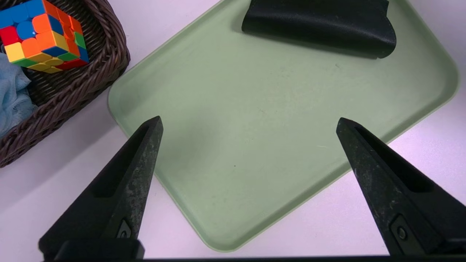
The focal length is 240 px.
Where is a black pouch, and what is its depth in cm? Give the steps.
Position in the image: (320, 25)
Opposite edges: (241, 29), (393, 29)
Span in pixels = 393 − 241 = 152 px
Real span ≈ 17.2 cm
Distance = focal length × real span / span in pixels = 240 × 17.2 / 152 = 27.2 cm
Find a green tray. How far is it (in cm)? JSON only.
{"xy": [254, 127], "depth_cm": 30.6}
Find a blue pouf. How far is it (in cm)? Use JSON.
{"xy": [11, 94], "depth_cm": 25.6}
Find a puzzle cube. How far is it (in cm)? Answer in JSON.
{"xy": [43, 35], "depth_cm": 24.1}
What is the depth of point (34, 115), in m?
0.220
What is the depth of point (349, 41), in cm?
26.9
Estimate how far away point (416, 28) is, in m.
0.292
